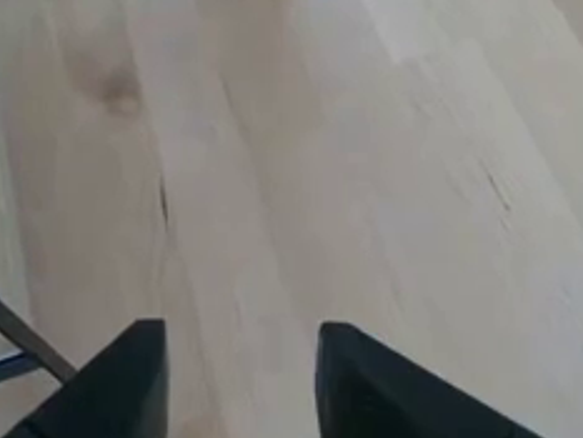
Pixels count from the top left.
1. Camera-wise, the point at (406, 1) or the point at (21, 396), which is closer?
The point at (21, 396)
2. Camera-wise, the point at (541, 48) or the point at (461, 359), which is closer?
The point at (461, 359)
3. Camera-wise, the point at (133, 48) or the point at (276, 291), which is closer?
The point at (276, 291)
4. the camera and the point at (574, 188) more than 0.27 metres apart?
Yes
5. Roughly how far is the point at (541, 48) from the point at (276, 291) in the actual scene? No need to be exact.
0.20 metres
